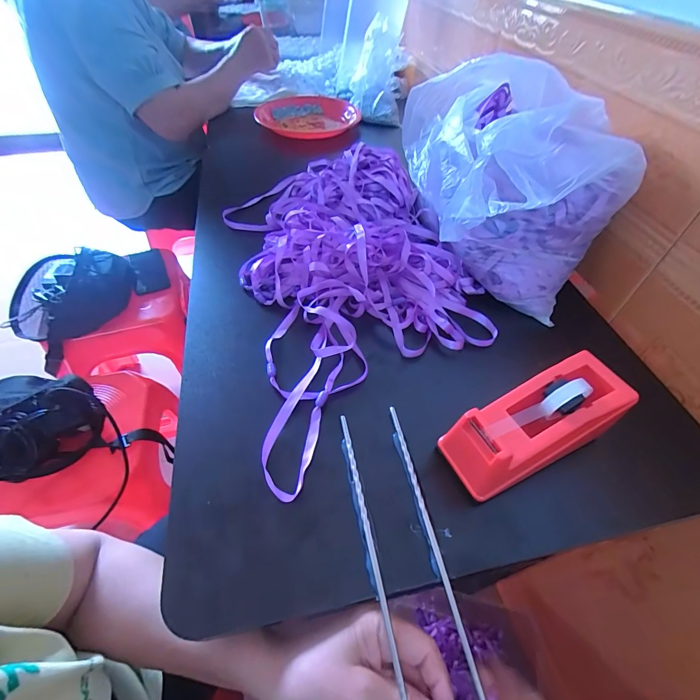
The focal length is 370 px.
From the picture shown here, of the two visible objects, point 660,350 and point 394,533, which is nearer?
point 394,533

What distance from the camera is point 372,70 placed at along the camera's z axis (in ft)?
2.895

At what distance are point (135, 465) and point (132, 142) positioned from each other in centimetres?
75.3

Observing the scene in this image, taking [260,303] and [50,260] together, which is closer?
[260,303]

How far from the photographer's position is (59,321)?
0.759 meters

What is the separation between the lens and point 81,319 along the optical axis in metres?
0.786

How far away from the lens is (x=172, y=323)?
86.2 centimetres

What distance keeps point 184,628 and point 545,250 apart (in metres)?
0.491

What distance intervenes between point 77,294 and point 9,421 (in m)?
0.338

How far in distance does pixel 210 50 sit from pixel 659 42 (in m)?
1.302

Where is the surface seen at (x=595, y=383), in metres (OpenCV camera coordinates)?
(0.208, 0.028, 0.313)

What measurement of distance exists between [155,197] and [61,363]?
510 millimetres

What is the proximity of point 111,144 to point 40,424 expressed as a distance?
2.330 ft

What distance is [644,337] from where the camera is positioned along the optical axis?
0.440 m

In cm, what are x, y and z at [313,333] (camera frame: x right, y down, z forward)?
(-4.3, -1.9, 42.7)

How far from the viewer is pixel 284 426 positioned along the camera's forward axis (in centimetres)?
34.4

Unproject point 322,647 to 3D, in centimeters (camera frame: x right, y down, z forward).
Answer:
(-1.8, 20.0, 24.8)

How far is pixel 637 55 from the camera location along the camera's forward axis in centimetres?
40.3

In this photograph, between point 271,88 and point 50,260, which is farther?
point 271,88

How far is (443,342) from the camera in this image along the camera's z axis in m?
0.418

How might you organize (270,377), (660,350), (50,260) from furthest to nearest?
(50,260) → (660,350) → (270,377)

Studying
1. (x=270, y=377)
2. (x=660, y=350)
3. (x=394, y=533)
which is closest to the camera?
(x=394, y=533)

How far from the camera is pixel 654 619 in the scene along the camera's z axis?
480mm
